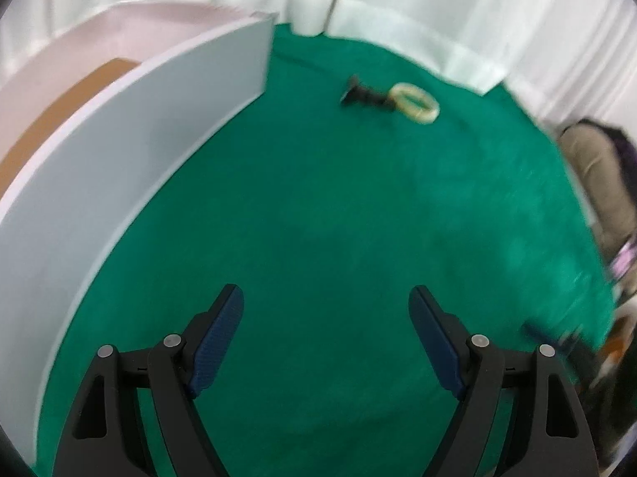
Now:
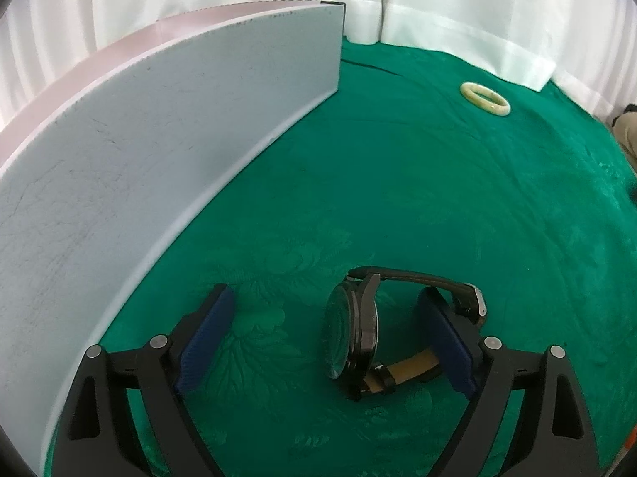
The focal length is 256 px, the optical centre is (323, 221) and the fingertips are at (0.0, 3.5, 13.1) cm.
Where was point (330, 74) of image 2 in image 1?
[256, 80]
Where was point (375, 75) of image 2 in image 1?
[307, 74]
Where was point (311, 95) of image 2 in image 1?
[237, 100]
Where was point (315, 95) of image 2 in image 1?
[241, 100]
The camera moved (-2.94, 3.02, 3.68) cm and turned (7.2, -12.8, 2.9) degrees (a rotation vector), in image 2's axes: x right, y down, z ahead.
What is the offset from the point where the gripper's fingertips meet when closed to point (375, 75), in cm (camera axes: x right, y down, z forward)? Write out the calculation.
Same point in image 1: (307, 74)
Lens distortion: too large to triangulate
Depth ≈ 27.5 cm
Right of the camera ≈ 6.4 cm
Down from the camera ≈ -18.1 cm
Offset = (right, down, depth) - fingertips = (6.4, -18.1, 27.5) - (0.0, 3.5, 13.1) = (6.4, -21.6, 14.4) cm
Between the fingers? no
